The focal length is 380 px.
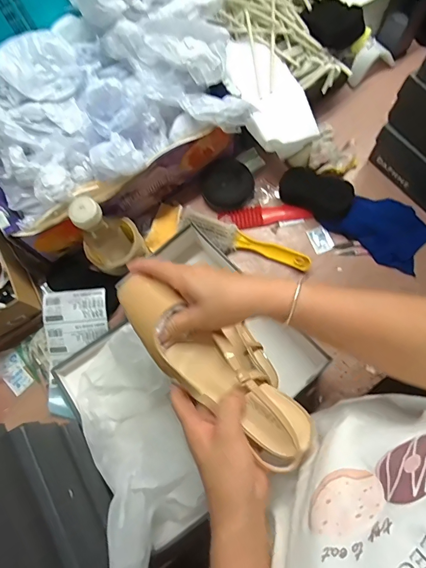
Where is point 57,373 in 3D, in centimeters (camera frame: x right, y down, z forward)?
(-24.7, 14.3, 61.3)

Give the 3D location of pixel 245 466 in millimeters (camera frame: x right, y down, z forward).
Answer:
(28, 155, 326)

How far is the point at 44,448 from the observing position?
0.45 metres

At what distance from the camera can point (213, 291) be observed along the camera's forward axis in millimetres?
371

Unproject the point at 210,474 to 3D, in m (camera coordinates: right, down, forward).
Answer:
(-0.002, 0.163, 0.331)

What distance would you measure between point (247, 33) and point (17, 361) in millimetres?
677

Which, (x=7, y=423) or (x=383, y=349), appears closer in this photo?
(x=383, y=349)

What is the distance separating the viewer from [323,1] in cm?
64.3

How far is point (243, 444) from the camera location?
1.097ft

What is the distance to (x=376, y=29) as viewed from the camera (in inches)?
28.45

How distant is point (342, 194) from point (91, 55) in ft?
1.47

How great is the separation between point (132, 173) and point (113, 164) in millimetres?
28

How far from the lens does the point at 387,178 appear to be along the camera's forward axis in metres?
0.69

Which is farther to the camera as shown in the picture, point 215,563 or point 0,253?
point 0,253

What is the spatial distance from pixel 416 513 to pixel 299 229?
511 millimetres

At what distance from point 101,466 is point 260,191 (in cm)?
51.5

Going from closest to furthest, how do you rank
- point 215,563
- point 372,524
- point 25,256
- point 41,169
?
1. point 372,524
2. point 215,563
3. point 41,169
4. point 25,256

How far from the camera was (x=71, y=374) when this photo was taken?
0.62m

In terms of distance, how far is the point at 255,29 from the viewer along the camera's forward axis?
0.66 metres

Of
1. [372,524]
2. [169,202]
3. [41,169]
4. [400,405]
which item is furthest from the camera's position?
[169,202]

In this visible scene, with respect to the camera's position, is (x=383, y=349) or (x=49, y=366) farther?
(x=49, y=366)

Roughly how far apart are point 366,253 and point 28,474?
0.58 meters

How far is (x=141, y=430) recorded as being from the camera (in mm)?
581
